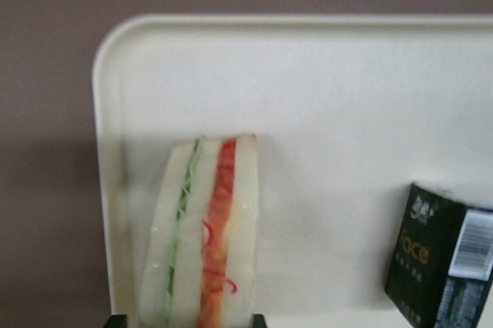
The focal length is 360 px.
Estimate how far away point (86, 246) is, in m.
0.224
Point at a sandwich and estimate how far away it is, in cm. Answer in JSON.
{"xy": [205, 255], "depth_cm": 14.4}
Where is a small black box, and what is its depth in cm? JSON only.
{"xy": [445, 278], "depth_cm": 17.7}
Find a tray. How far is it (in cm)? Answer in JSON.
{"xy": [353, 99], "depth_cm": 20.8}
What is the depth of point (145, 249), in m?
0.221
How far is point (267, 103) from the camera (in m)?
0.208
